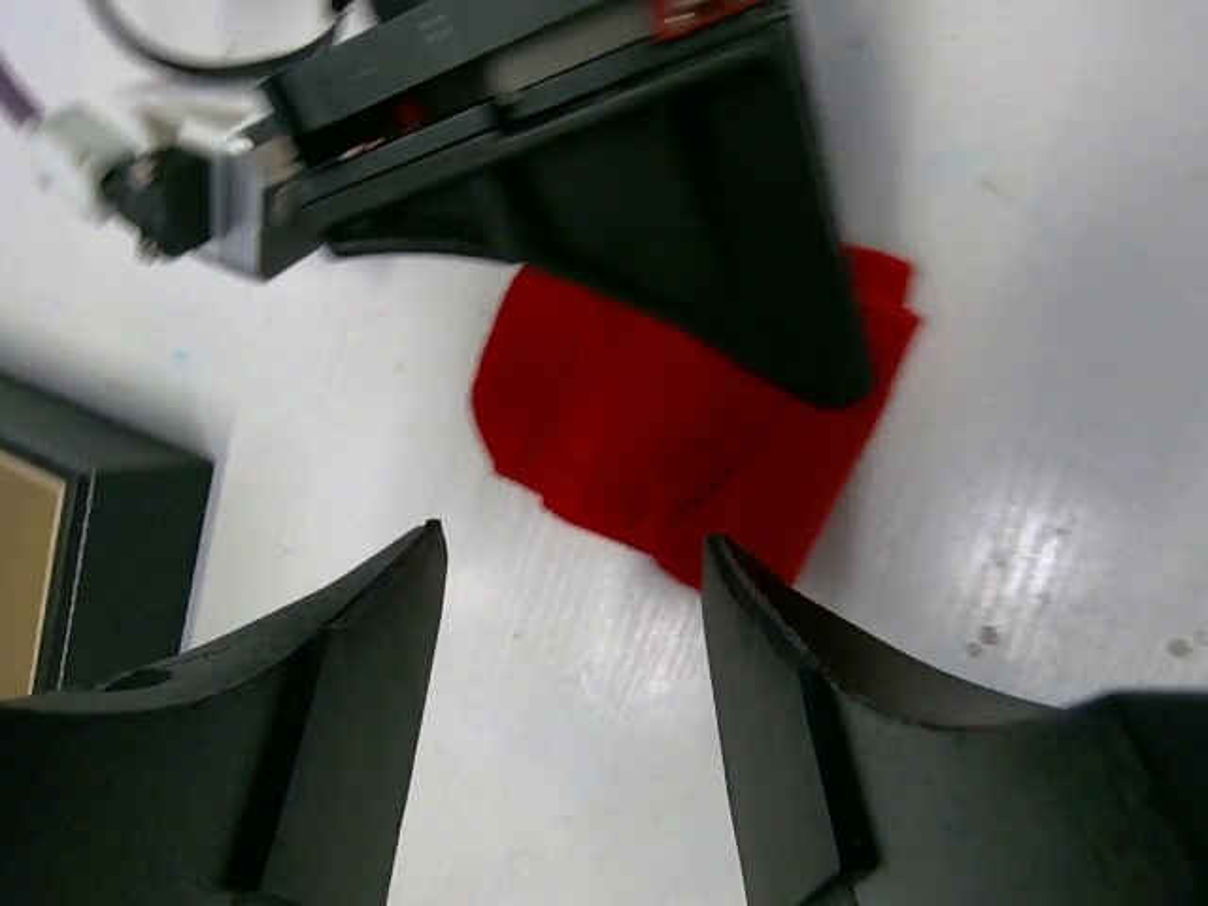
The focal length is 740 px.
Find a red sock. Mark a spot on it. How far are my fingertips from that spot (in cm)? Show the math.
Where the fingertips would meet: pixel (571, 545), depth ≈ 14.9 cm
Red sock: pixel (655, 444), depth ≈ 20.0 cm
Forward = object depth - fingertip depth = 20.0 - 14.9 = 5.1 cm
Right of the fingertips ≈ 2.1 cm
Down from the fingertips ≈ -2.1 cm
Total distance = √(forward² + right² + down²) = √(5.1² + 2.1² + (-2.1)²) = 5.9 cm
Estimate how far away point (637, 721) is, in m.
0.211
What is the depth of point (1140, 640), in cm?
16.8
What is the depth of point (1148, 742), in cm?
3.3
